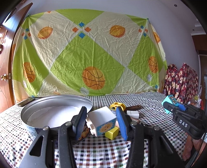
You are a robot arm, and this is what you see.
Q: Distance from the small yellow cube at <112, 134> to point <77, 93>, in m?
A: 0.435m.
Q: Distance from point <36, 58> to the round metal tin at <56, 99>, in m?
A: 0.397m.
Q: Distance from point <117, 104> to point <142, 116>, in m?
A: 0.121m.
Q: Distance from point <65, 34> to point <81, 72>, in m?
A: 0.310m.
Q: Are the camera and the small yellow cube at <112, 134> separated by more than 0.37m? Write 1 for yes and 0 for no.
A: 0
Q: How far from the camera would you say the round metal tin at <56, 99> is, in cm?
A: 34.6cm.
